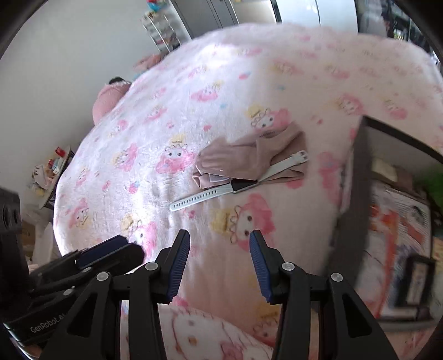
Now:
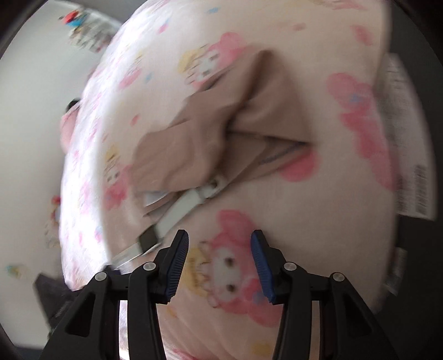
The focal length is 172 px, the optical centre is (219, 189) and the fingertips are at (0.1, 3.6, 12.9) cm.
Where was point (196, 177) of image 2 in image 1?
[251, 176]
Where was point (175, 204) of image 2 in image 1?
[226, 184]
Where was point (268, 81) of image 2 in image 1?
[296, 145]
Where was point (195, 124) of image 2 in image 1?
[258, 153]
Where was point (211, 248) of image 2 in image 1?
[240, 210]
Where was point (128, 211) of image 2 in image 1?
[182, 179]
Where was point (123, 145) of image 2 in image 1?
[191, 139]
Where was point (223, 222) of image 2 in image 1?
[252, 198]
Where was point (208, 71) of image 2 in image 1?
[265, 125]
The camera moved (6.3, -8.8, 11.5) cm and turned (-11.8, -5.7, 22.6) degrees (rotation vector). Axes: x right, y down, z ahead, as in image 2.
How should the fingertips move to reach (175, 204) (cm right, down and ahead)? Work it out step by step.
Match in image 1: (226, 184)
Lens distortion: small
With the camera's turn undone = (226, 184) rotated by (11.8, 5.7, -22.6) degrees = (234, 143)
Disparity in y = 143 − 204 = -61 px
Pixels from centre = 143 − 189 = -46 px
Depth = (focal length × move down − pixels from centre × move ahead) ÷ disparity = (172 × (-8.8) − (-46) × 11.5) ÷ (-61) = (-1513.6 − (-529)) ÷ (-61) = -984.6 ÷ (-61) = 16.1 cm
Right of the camera = (x − centre x) × depth ÷ focal length = (175 − 219) × 16.1 ÷ 172 = -4.1 cm
Down from the camera = (y − centre y) × depth ÷ focal length = (204 − 189) × 16.1 ÷ 172 = 1.4 cm
Offset = (right, down, depth) − fingertips = (-4.1, 1.4, 16.1) − (0.1, 3.6, 12.9) = (-4.2, -2.2, 3.2) cm
Would the fingertips close on that exact spot? no
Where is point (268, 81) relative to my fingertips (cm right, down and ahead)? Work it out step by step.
Match in image 1: (296, 145)
Lens distortion: too large to triangulate
Depth by eye ≈ 11.2 cm
Right of the camera ≈ 3.9 cm
Down from the camera ≈ -8.6 cm
Offset = (right, down, depth) − fingertips = (3.9, -8.6, 11.2) − (0.1, 3.6, 12.9) = (3.8, -12.2, -1.7) cm
Would the fingertips close on that exact spot? no
